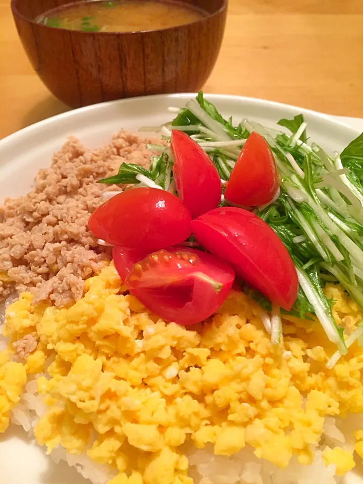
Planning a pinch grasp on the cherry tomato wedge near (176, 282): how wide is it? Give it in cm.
I'd estimate 2.5 centimeters.
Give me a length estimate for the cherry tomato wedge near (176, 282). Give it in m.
close to 0.038 meters
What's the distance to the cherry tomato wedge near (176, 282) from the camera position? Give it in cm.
About 20.2 centimeters.
